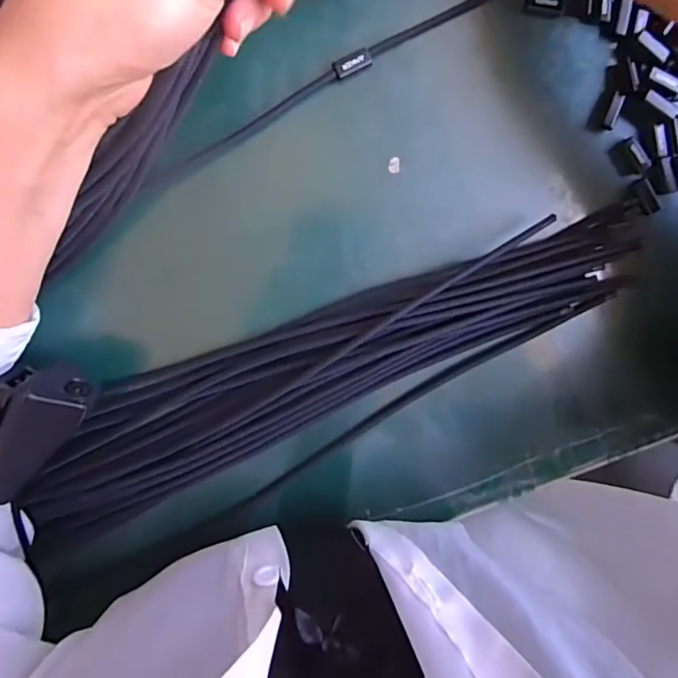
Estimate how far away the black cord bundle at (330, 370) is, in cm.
26.5
